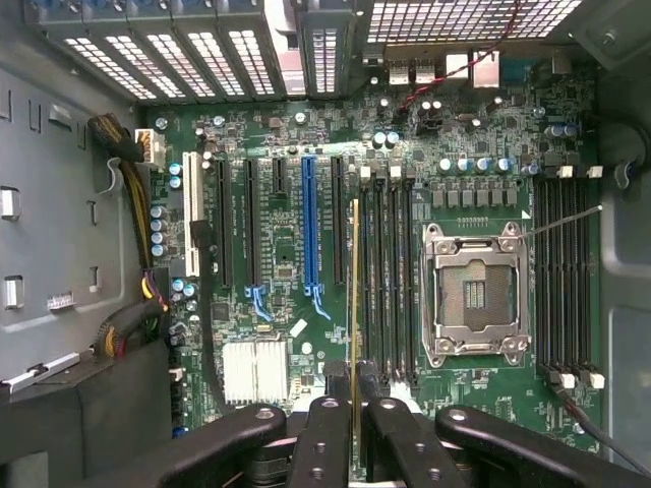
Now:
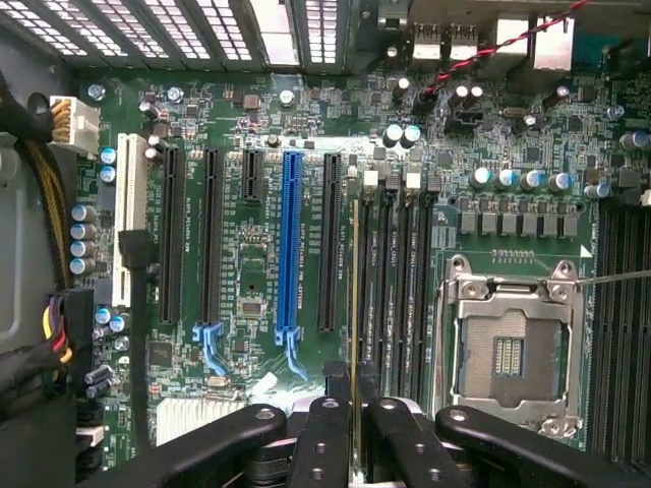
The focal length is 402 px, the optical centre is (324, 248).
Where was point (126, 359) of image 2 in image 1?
[195, 317]
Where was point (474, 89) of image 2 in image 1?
[435, 103]
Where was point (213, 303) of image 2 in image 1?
[257, 270]
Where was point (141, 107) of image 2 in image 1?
[197, 132]
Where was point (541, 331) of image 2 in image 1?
[497, 275]
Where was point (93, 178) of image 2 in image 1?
[162, 186]
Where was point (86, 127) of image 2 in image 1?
[160, 149]
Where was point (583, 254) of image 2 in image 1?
[524, 216]
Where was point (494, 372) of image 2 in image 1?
[465, 307]
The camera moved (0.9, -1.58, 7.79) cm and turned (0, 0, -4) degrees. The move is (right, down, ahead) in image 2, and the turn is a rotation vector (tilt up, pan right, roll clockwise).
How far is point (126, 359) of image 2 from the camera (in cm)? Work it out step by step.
Same point in image 1: (195, 317)
Lens distortion: small
Without the rotation = (195, 317) rotated by (0, 0, 4) degrees = (191, 308)
Parallax in x = 191 - 126 = 65 px
Pixels from centre = 191 - 324 = -133 px
Depth = (focal length × move right - pixels from centre × move ahead) / parallax = (402 × 0.9 - (-133) × 7.79) / 65 = (361.8 - (-1036.07)) / 65 = 1397.87 / 65 = 21.5 cm
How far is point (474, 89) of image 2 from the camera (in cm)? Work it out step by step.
Same point in image 1: (435, 103)
Lens distortion: small
Without the rotation = (435, 103) rotated by (0, 0, 4) degrees = (445, 111)
Parallax in x = 445 - 474 = -29 px
Pixels from centre = 445 - 324 = 121 px
Depth = (focal length × move right - pixels from centre × move ahead) / parallax = (402 × 0.9 - 121 × 7.79) / (-29) = (361.8 - 942.59) / (-29) = -580.79 / (-29) = 20.0 cm
